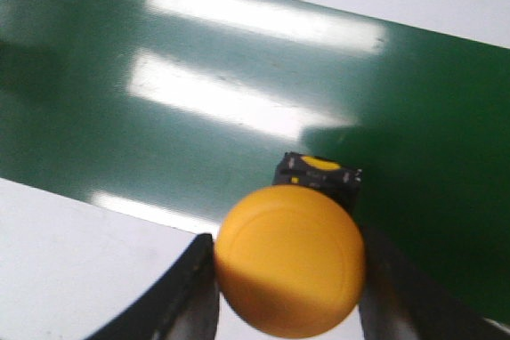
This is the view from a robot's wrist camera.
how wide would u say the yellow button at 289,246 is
3.4 cm, roughly.
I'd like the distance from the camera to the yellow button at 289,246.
About 10.3 cm from the camera.
